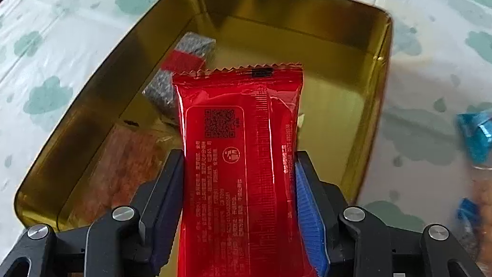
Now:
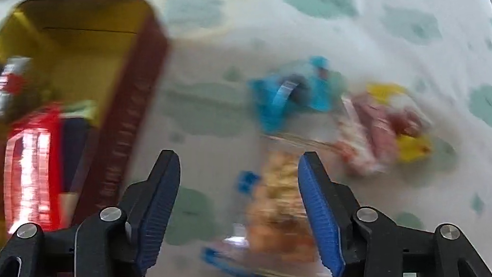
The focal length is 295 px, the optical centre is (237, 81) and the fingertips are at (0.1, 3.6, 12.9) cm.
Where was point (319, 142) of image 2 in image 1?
out of view
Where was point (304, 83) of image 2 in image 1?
out of view
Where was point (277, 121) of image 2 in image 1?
[484, 154]
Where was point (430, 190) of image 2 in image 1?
out of view
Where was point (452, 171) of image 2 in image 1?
out of view
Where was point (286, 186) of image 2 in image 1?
out of view
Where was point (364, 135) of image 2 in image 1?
out of view
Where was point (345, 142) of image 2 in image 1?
out of view
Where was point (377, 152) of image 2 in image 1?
out of view
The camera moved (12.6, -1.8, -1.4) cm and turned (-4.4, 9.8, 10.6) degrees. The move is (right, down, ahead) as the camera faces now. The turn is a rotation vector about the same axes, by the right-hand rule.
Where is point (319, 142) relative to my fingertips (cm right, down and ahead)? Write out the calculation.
Match in image 1: out of view, so can't triangulate
Depth ≈ 19.1 cm
Right of the camera ≈ 5.6 cm
Down from the camera ≈ 4.1 cm
Offset = (right, down, depth) − fingertips = (5.6, 4.1, 19.1) − (0.1, 3.6, 12.9) = (5.5, 0.5, 6.2) cm
Between the fingers? no
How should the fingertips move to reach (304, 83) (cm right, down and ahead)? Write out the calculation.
Match in image 1: out of view, so can't triangulate
Depth ≈ 18.9 cm
Right of the camera = (x − centre x) × depth / focal length = (304 − 237) × 18.9 / 295 = 4.3 cm
Down from the camera = (y − centre y) × depth / focal length = (83 − 81) × 18.9 / 295 = 0.1 cm
Offset = (right, down, depth) − fingertips = (4.3, 0.1, 18.9) − (0.1, 3.6, 12.9) = (4.2, -3.5, 6.0) cm
Between the fingers? no
